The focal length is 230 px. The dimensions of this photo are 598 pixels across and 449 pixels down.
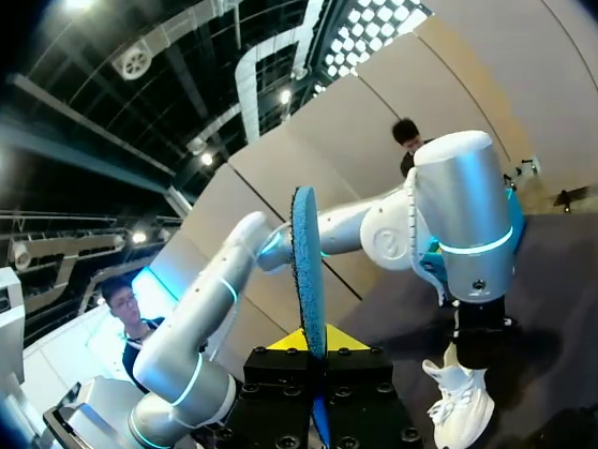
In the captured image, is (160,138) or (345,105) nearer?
(345,105)

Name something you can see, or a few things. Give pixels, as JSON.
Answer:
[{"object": "insole", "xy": [307, 270]}, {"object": "shoe", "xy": [460, 403]}]

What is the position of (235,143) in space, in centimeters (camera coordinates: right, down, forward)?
(-179.5, -227.5, 584.1)

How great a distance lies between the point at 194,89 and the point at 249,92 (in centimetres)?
140.4

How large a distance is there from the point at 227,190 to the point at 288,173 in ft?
1.642

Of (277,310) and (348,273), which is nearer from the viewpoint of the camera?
(348,273)

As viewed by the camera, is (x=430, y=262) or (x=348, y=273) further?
(x=348, y=273)

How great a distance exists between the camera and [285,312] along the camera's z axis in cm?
195.9

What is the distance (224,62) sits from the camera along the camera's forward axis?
3.830m

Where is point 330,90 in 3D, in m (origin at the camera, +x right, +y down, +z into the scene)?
(0.256, -1.223, 1.779)

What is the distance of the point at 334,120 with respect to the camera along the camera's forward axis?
183.2 centimetres

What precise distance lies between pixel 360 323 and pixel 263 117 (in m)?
6.446

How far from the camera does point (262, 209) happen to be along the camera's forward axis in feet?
5.585

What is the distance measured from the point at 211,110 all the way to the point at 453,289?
20.209ft

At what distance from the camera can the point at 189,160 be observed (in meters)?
5.528

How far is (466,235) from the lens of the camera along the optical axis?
0.178 meters

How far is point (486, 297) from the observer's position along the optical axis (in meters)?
0.180

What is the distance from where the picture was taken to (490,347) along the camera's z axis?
182mm
